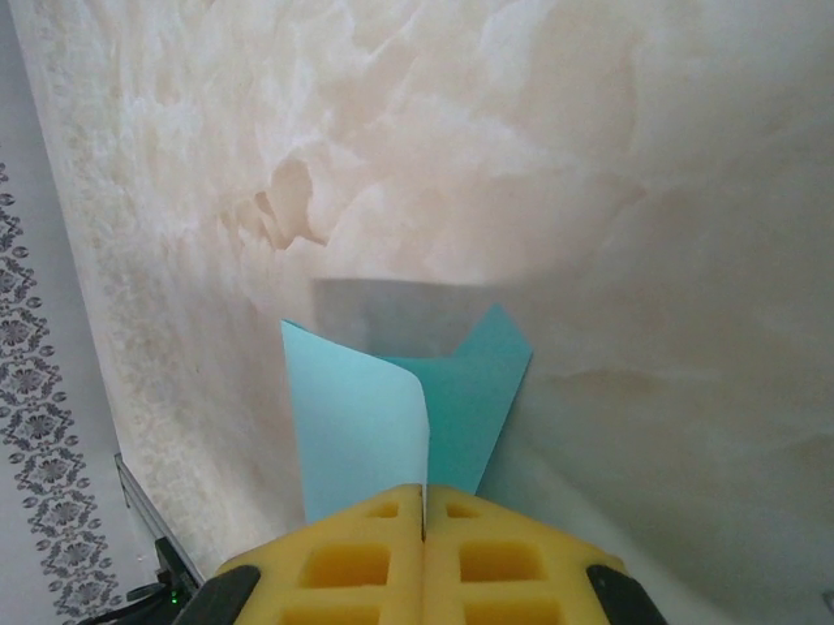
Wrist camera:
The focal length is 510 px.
The camera sees the paper at (383,423) at a depth of 11 cm.
